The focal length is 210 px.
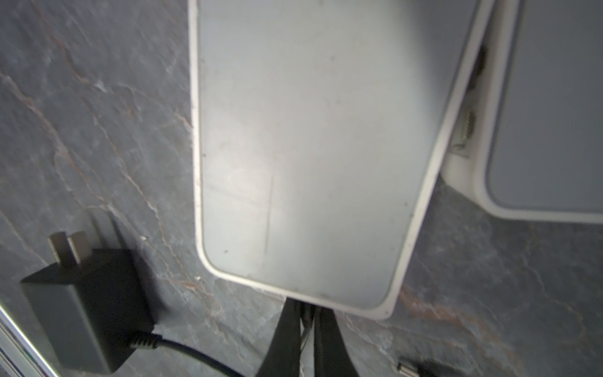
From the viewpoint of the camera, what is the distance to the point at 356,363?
105 mm

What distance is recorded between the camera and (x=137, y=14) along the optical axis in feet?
0.264

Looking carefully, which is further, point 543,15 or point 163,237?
point 163,237

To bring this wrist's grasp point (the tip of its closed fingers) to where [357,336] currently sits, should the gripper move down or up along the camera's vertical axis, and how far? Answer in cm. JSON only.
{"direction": "down", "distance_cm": 1.9}

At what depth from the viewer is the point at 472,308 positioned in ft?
0.285

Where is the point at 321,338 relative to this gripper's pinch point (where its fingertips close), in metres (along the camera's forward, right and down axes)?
(-0.031, 0.006, -0.007)

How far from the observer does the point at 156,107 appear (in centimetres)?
8.9

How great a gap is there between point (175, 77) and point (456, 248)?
127 millimetres

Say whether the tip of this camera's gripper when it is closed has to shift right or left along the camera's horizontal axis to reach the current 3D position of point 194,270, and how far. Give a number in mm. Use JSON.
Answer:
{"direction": "left", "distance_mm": 55}

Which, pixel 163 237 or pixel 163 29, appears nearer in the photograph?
pixel 163 29

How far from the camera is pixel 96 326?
0.322 ft

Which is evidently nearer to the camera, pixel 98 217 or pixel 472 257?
pixel 472 257

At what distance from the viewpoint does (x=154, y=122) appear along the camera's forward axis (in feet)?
0.298

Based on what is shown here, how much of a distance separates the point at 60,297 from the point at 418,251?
155 millimetres

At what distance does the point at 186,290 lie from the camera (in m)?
0.113

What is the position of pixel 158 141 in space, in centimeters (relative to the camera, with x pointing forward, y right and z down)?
(9.3, -6.4, -1.6)

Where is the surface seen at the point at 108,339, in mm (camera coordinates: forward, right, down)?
(102, -94, 71)

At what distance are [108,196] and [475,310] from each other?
0.175m

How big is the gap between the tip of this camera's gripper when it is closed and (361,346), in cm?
3.8

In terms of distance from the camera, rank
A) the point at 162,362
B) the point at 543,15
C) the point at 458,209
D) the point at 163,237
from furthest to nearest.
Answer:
the point at 162,362
the point at 163,237
the point at 458,209
the point at 543,15

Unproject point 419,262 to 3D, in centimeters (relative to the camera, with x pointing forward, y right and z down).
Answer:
(8.6, 4.6, 3.1)

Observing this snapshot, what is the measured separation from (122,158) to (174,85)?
0.044 metres

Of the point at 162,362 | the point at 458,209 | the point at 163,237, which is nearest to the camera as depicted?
the point at 458,209

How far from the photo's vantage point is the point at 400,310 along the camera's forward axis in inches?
3.66

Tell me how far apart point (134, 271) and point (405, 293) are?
0.138 meters

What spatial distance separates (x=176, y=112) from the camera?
0.088m

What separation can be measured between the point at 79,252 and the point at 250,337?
9.2cm
